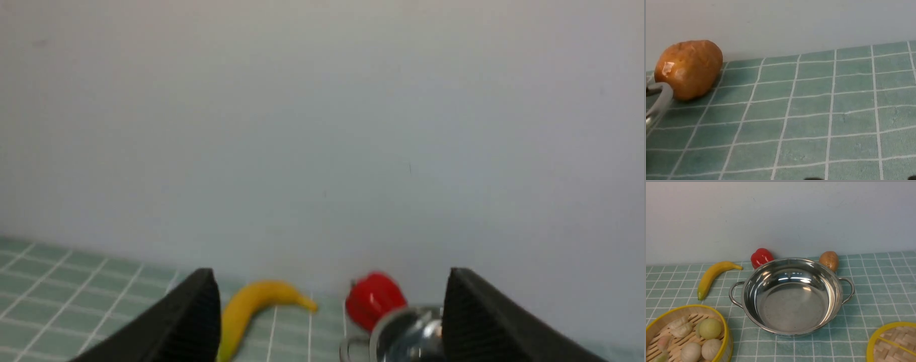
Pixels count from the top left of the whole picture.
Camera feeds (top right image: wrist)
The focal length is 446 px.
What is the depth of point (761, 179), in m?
0.364
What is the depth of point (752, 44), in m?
0.563
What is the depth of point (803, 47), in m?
0.564
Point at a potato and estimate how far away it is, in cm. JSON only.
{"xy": [690, 68], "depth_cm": 46.1}
